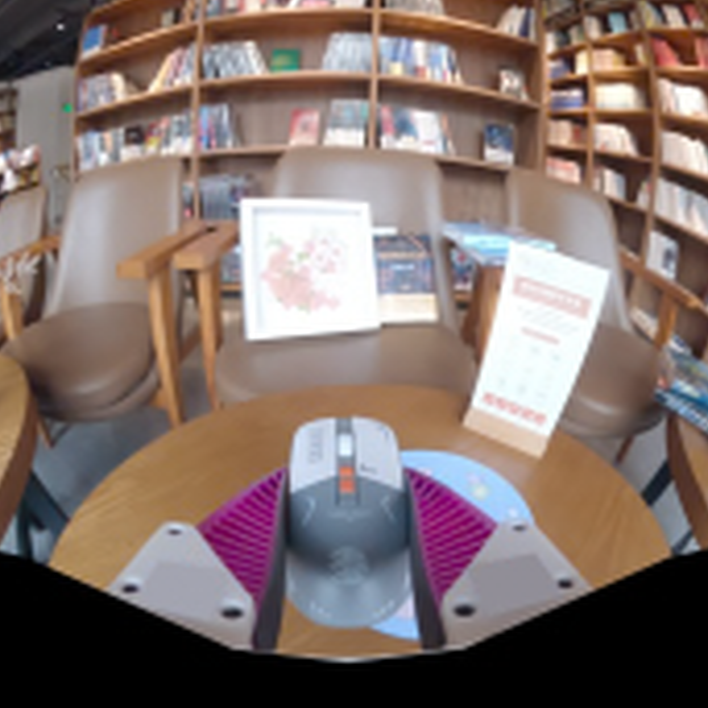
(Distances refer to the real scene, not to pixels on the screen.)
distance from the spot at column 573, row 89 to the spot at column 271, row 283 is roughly 347.6 cm
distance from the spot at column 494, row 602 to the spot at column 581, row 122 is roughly 366.1 cm
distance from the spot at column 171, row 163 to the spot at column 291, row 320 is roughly 60.1 cm
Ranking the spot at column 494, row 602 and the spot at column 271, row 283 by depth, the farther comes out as the spot at column 271, row 283.
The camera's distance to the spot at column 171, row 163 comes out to 81.3 cm.
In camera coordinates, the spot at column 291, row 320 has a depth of 72.9 cm.
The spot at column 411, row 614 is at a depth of 21.5 cm.
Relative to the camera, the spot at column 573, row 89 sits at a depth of 214.4 cm.
